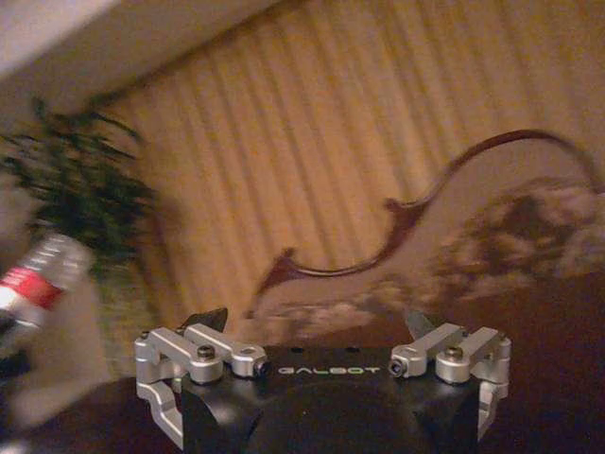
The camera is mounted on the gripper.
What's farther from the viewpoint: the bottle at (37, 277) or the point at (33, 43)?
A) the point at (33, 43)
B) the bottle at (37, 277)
A
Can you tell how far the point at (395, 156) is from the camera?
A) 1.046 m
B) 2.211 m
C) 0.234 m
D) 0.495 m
B
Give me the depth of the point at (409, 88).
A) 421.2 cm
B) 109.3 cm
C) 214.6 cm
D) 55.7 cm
C
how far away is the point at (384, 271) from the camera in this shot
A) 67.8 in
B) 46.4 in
A
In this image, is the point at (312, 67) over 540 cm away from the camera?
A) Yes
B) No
B
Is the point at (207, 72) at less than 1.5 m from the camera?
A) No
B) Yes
A
